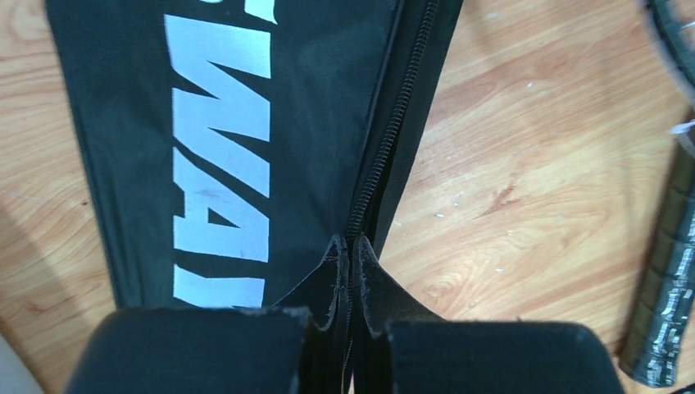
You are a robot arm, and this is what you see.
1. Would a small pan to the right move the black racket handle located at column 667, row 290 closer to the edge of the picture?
no
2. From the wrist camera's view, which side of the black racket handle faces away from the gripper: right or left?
right
